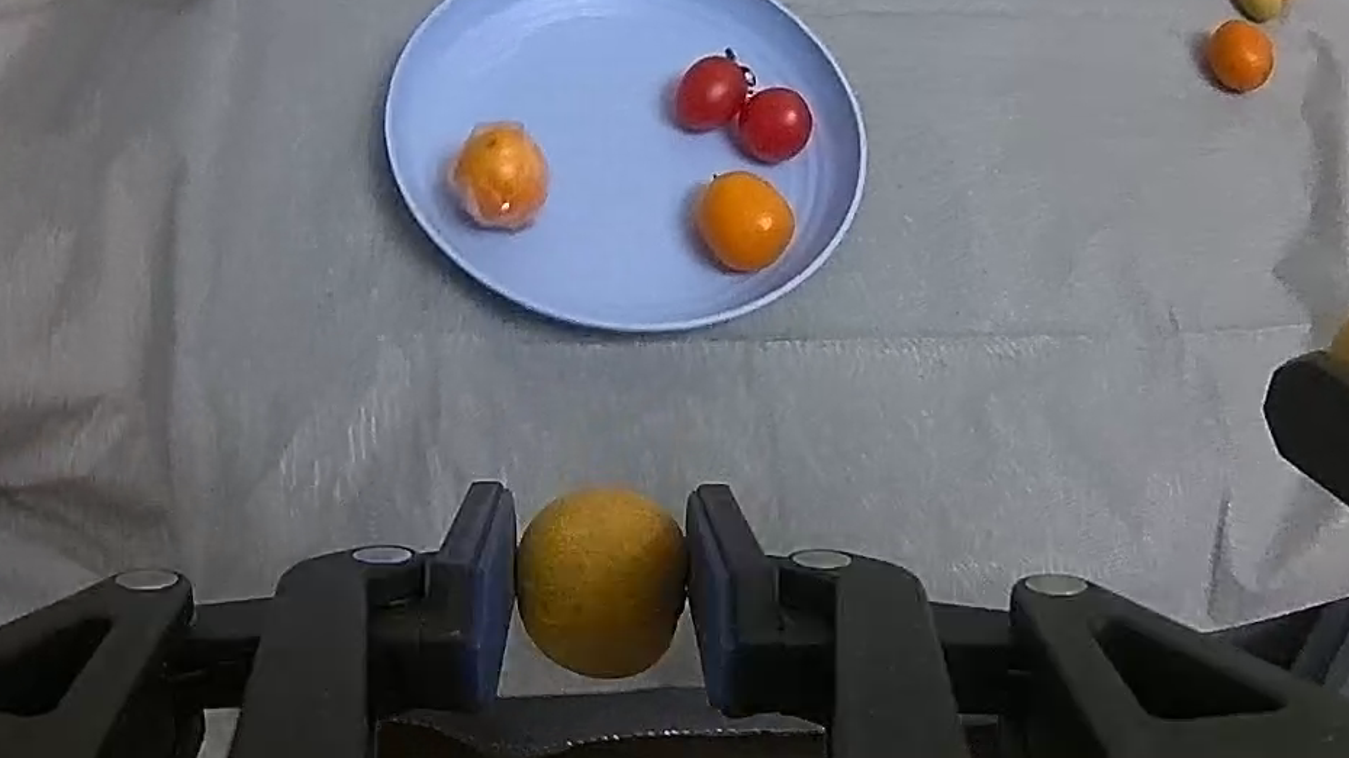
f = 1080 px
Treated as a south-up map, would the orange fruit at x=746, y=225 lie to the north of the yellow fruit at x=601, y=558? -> no
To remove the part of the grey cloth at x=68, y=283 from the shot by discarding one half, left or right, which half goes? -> left
